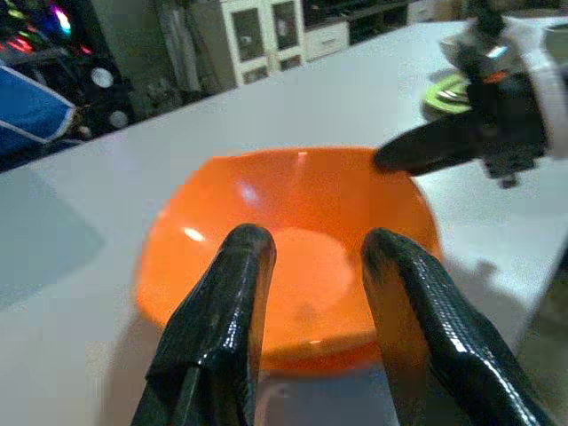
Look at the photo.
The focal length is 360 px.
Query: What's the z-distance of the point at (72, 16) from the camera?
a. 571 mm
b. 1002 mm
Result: b. 1002 mm
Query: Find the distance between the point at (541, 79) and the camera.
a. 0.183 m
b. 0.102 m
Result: a. 0.183 m
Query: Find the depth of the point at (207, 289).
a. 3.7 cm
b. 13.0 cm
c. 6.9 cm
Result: c. 6.9 cm
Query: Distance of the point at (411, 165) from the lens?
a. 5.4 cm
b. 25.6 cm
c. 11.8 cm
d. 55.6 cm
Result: b. 25.6 cm
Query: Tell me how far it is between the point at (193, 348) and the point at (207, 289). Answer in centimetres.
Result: 1.3 cm
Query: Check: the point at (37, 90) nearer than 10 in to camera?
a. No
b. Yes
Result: a. No
